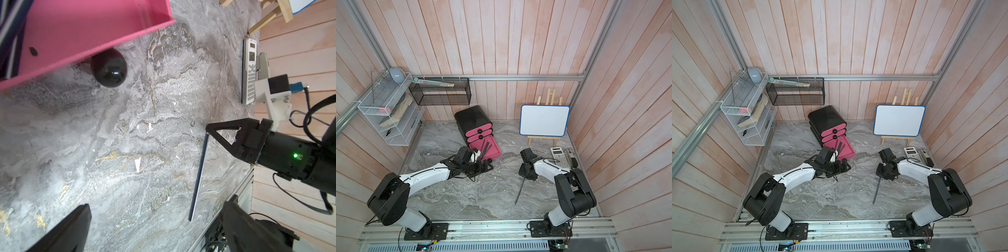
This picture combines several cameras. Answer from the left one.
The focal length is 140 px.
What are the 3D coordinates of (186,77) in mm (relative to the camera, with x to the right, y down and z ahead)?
(29, -74, 239)

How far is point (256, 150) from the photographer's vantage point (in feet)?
0.741

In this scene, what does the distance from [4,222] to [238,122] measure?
1.010ft

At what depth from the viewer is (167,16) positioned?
0.145m

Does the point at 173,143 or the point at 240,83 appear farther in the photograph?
the point at 240,83

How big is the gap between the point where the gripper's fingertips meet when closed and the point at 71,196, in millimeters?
90

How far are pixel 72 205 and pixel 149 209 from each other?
0.357 feet

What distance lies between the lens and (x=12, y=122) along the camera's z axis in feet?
0.304

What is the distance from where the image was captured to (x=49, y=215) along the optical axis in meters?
0.113

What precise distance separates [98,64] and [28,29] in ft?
0.158

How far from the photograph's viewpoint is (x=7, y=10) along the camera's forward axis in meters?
0.079

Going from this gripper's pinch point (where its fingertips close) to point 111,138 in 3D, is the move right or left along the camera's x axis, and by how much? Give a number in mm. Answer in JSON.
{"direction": "left", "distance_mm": 55}

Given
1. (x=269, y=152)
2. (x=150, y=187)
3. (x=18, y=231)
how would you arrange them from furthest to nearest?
1. (x=269, y=152)
2. (x=150, y=187)
3. (x=18, y=231)

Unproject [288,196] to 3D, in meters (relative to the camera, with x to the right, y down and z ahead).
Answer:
(0.453, 0.250, 0.575)

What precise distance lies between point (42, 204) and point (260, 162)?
0.932 ft

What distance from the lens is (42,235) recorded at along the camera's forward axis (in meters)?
0.110

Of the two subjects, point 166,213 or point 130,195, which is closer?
point 130,195

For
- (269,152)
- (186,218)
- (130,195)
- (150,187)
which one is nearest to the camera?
(130,195)

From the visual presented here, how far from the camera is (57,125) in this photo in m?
0.113

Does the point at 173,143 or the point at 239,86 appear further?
the point at 239,86

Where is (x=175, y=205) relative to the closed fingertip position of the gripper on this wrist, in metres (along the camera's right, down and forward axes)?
(0.020, 0.080, 0.154)

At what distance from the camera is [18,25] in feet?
0.265

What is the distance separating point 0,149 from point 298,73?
2.328ft

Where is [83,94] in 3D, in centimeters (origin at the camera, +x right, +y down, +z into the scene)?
(-7.9, -2.8, 12.6)

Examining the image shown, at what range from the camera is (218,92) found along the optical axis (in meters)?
0.331

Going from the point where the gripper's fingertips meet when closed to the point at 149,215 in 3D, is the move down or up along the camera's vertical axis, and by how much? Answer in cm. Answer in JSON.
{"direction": "down", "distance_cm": 7.1}

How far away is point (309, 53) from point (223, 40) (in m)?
0.361
